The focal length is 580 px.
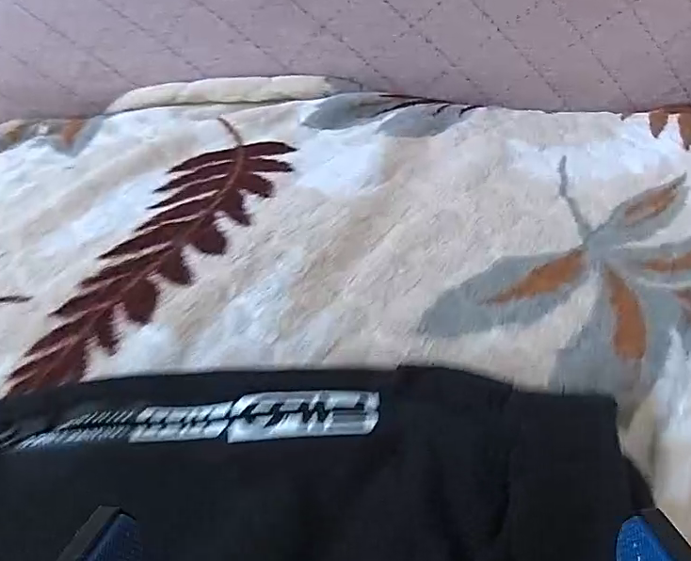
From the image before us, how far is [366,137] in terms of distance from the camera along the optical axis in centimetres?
28.2

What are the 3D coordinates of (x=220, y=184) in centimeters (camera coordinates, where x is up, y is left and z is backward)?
(4.6, 5.9, -26.5)

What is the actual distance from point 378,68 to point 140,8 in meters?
0.141

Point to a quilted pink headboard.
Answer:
(352, 7)

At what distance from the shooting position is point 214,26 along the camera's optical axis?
29.8 cm

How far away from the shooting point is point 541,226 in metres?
0.241

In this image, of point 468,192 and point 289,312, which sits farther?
point 468,192

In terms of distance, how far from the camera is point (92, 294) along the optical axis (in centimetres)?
22.5

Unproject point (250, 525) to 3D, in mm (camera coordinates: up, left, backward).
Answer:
(-68, 27, -150)

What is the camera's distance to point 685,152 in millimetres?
272

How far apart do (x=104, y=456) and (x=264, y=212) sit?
0.416ft

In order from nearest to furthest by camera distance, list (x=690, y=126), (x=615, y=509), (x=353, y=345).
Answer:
(x=615, y=509) → (x=353, y=345) → (x=690, y=126)

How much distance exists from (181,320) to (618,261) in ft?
0.590

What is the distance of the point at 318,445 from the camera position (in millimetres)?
167

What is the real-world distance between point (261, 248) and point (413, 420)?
0.332 feet

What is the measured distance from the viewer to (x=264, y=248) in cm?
23.3

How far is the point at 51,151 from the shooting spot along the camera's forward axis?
301mm

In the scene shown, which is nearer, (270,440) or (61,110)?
(270,440)
